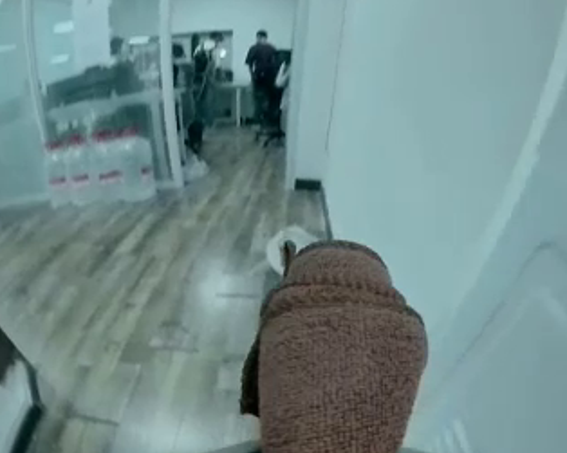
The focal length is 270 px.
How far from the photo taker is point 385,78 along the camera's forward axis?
746 millimetres

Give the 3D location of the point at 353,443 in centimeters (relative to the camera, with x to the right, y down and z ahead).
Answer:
(1.7, 5.5, 5.4)

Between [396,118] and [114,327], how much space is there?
4.022 feet

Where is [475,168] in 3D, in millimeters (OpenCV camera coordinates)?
(243, -88, 313)

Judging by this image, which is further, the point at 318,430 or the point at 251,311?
the point at 251,311

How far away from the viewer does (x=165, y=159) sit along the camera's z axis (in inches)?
91.53

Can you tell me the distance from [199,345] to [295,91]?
1884 millimetres

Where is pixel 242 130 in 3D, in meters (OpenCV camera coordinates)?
(-0.720, -1.703, 4.951)

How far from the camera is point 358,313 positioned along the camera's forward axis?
0.231ft

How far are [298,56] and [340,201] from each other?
1.266 metres

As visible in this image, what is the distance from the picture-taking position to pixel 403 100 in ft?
1.953

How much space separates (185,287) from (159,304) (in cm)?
14.2

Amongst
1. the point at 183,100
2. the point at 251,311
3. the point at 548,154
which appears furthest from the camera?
the point at 183,100

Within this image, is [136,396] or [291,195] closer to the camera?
[136,396]

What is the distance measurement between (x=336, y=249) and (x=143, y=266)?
1494 mm

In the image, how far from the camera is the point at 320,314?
7.3 centimetres

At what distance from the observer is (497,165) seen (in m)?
0.271

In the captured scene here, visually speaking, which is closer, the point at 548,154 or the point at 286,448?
the point at 286,448

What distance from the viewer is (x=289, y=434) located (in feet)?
0.193

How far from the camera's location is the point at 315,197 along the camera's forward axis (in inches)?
86.88

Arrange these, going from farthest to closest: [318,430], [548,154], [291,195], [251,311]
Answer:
[291,195] > [251,311] > [548,154] > [318,430]

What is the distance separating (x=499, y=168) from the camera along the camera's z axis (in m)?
0.267

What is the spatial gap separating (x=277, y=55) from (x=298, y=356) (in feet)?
13.125
